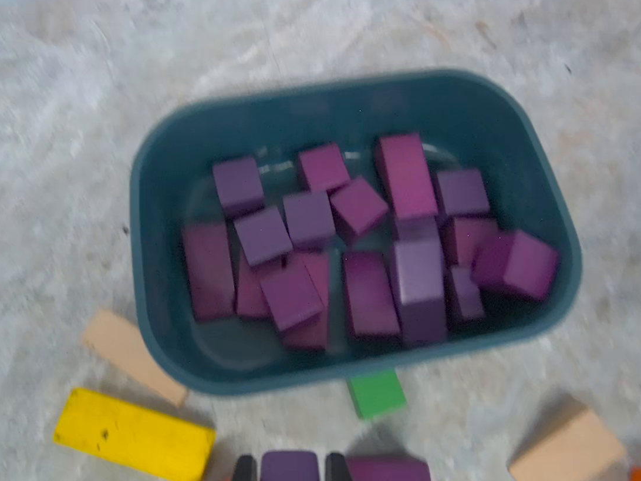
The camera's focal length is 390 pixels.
Operator: Could you figure out which of the surface at (455, 246) and the surface at (274, 6) is farther away?
(1) the surface at (274, 6)
(2) the surface at (455, 246)
Robot: (1) the surface at (274, 6)
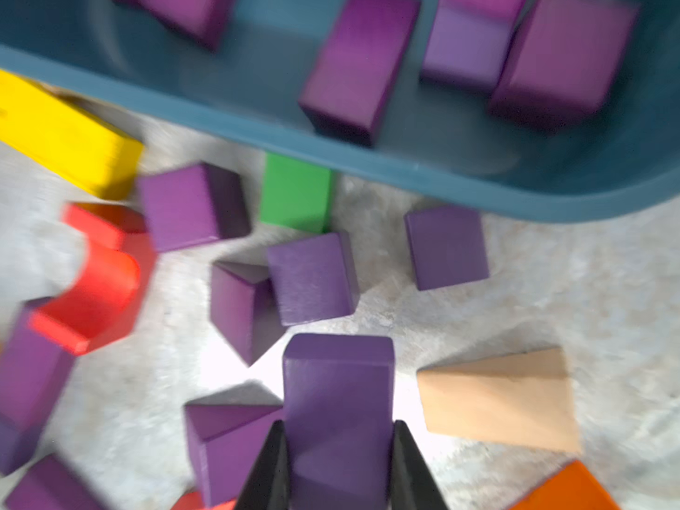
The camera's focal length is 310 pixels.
Operator: Could you figure out which of the surface at (385, 397) and the surface at (650, 305) is farther away?
(1) the surface at (650, 305)
(2) the surface at (385, 397)
Robot: (1) the surface at (650, 305)
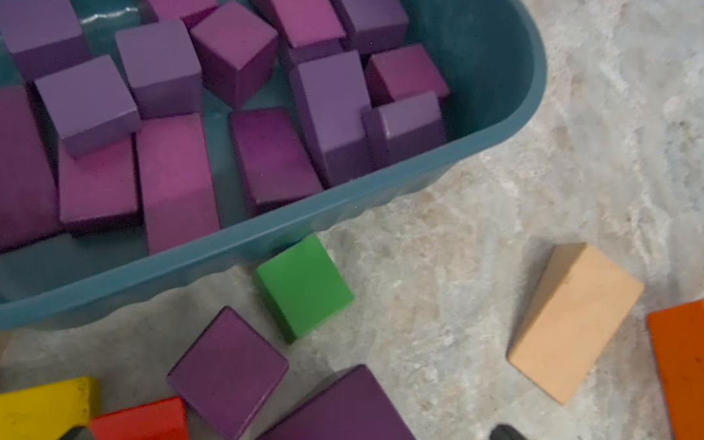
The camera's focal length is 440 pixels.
Operator: Could you figure out which of the surface at (590, 262) and the surface at (183, 387) is farther away?
(1) the surface at (183, 387)
(2) the surface at (590, 262)
Robot: (2) the surface at (590, 262)
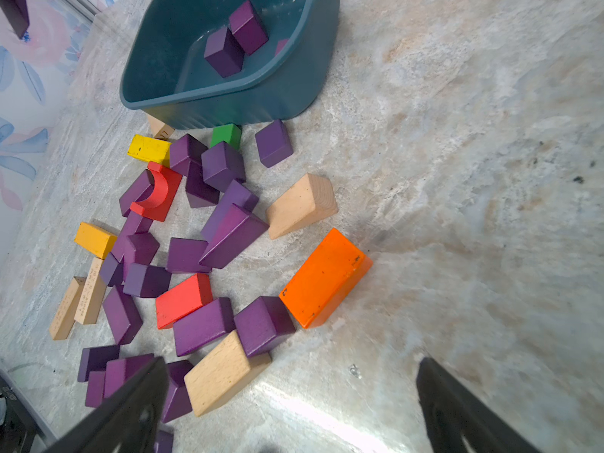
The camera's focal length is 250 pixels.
Operator: Could you figure out which of the surface at (275, 334) and the surface at (221, 156) is farther away?
(1) the surface at (275, 334)
(2) the surface at (221, 156)
Robot: (2) the surface at (221, 156)
